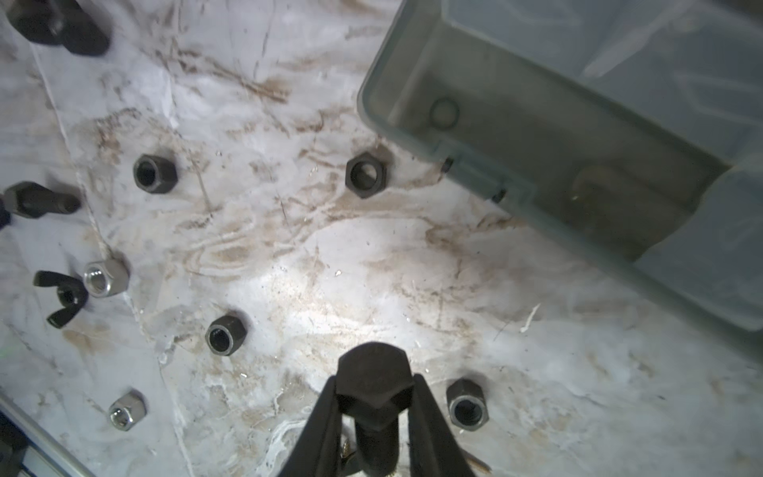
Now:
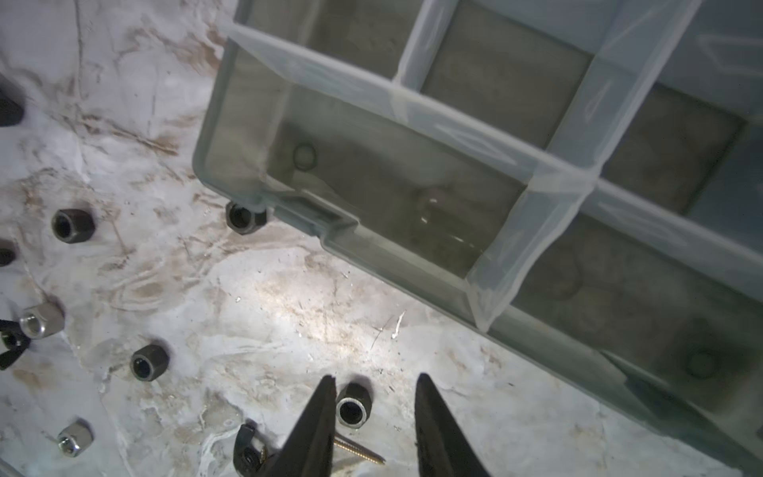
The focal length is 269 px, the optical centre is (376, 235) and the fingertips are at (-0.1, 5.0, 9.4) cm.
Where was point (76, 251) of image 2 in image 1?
[152, 205]
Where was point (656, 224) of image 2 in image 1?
out of view
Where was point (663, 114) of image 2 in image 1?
out of view
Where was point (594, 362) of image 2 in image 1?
out of view
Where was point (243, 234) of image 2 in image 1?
[361, 198]
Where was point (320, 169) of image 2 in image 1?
[462, 129]
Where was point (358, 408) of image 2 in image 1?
[476, 408]
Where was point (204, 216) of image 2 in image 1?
[309, 176]
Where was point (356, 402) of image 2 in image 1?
[476, 402]
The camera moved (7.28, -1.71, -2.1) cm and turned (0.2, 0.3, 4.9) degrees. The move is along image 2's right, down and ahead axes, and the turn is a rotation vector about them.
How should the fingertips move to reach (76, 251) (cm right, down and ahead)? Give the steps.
Match in image 1: (152, 205)
Lens distortion: small
With the camera's turn undone = (152, 205) rotated by (-0.2, -0.3, -4.9) degrees = (148, 225)
Disparity in x = 148 - 76 = 72 px
Pixels from centre = 148 - 376 = -228 px
Depth = (focal length × move right - pixels from centre × move ahead) / disparity = (269 × 7.28 - (-228) × (-2.1)) / 72 = (1958.32 - 478.8) / 72 = 1479.52 / 72 = 20.5 cm
Right of the camera ≈ -23.0 cm
Down from the camera ≈ 1.1 cm
From the fingertips = (right, down, depth) - fingertips = (-23.0, 1.1, 20.5) - (-0.1, 5.0, 9.4) = (-22.9, -3.9, 11.1) cm
Between the fingers? no
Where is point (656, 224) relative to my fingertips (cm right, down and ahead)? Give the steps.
Match in image 1: out of view, so can't triangulate
Depth by eye ≈ 9.8 cm
Right of the camera = (x - centre x) × depth / focal length = (656 - 376) × 9.8 / 269 = 10.2 cm
Down from the camera = (y - centre y) × depth / focal length = (224 - 235) × 9.8 / 269 = -0.4 cm
From the fingertips = (right, down, depth) - fingertips = (10.2, -0.4, 9.8) - (-0.1, 5.0, 9.4) = (10.3, -5.4, 0.4) cm
Between the fingers? no
